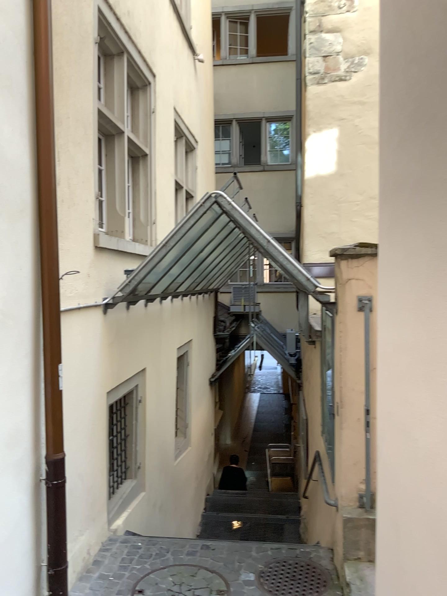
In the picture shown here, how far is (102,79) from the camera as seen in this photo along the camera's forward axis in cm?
415

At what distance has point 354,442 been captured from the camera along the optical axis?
343 centimetres

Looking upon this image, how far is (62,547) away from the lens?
2.94m

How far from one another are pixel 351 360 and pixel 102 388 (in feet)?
6.35

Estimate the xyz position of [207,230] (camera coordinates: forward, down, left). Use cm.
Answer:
(440, -58, 15)

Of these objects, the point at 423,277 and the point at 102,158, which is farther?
the point at 102,158

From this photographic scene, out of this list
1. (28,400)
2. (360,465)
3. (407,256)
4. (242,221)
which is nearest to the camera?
(407,256)

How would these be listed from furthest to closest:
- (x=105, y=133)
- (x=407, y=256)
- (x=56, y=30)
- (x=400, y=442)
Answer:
(x=105, y=133) → (x=56, y=30) → (x=400, y=442) → (x=407, y=256)

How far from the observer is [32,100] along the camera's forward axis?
2.54 meters

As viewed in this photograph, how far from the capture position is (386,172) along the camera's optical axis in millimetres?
1843

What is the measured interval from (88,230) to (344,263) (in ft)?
6.16

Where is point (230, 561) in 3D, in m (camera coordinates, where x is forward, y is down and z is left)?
(3.70, 1.98, -0.05)

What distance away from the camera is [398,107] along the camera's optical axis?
1.69 m

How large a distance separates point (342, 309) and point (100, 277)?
1877 mm

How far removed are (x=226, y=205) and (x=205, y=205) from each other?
0.18m

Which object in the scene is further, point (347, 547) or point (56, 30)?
point (347, 547)

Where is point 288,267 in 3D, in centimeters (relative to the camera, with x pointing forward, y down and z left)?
(395, -23, -51)

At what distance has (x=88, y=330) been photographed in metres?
3.69

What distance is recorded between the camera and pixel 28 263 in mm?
2602

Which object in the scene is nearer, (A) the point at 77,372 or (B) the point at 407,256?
(B) the point at 407,256

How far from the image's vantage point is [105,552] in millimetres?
3775

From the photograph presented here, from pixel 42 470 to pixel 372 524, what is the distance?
2078mm

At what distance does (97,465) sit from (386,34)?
3425mm
